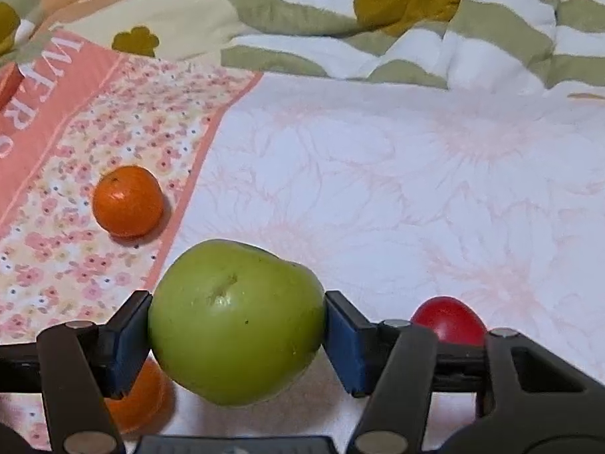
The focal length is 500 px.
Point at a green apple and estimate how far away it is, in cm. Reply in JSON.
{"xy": [235, 316], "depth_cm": 11.2}
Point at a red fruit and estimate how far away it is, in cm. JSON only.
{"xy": [446, 316], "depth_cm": 16.1}
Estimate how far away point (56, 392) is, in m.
0.072
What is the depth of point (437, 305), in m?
0.166
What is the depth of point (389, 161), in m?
0.237
